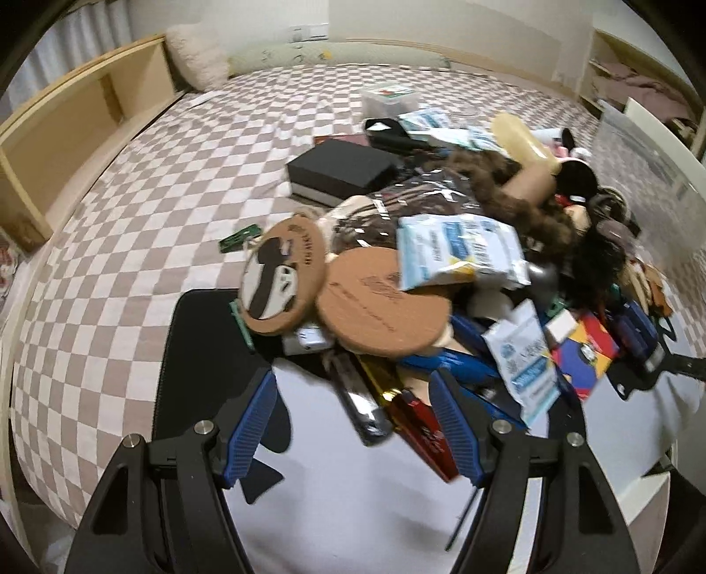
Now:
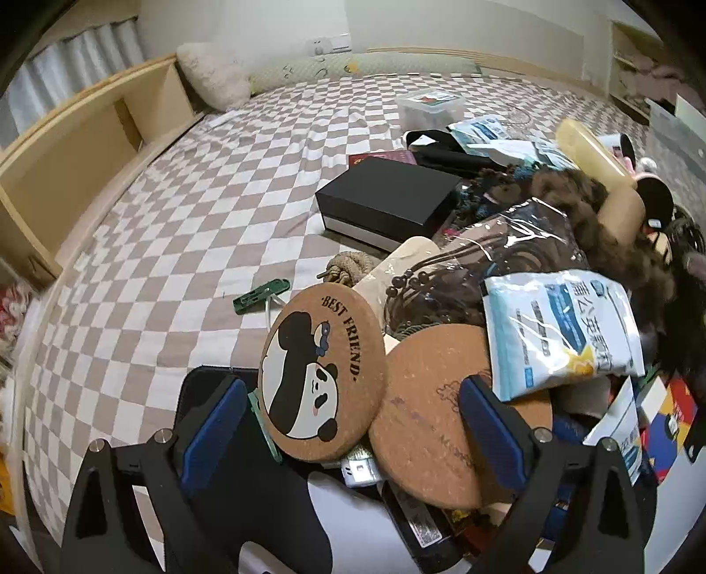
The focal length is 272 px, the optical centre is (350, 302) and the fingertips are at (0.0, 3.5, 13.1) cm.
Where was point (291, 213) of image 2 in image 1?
[265, 181]
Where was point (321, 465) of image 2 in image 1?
[284, 345]
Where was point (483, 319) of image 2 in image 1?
[396, 243]
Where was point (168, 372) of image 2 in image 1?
[163, 297]
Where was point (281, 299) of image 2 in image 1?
[256, 241]
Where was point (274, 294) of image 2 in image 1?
[251, 237]
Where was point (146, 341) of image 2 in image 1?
[142, 278]
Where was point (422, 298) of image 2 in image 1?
[358, 233]
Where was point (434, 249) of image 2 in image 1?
[367, 201]
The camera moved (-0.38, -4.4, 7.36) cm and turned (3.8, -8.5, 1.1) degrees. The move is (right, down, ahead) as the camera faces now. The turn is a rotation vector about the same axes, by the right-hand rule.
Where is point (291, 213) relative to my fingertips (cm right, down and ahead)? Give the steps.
Match in image 1: (265, 181)
Lens distortion: too large to triangulate
Depth by eye ≈ 30.6 cm
Right of the camera ≈ -6.9 cm
Down from the camera ≈ -10.6 cm
From the fingertips = (right, down, depth) - fingertips = (-6.9, -10.6, 30.6) - (0.0, 3.5, 13.1) = (-6.9, -14.1, 17.5) cm
Between the fingers? no
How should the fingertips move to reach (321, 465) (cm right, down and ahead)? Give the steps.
Match in image 1: (284, 345)
Lens distortion: too large to triangulate
Depth by eye ≈ 14.6 cm
Right of the camera ≈ -1.8 cm
Down from the camera ≈ 10.1 cm
From the fingertips = (right, down, depth) - fingertips = (-1.8, 10.1, 14.6) - (0.0, 3.5, 13.1) = (-1.8, 6.6, 1.5) cm
Between the fingers? no
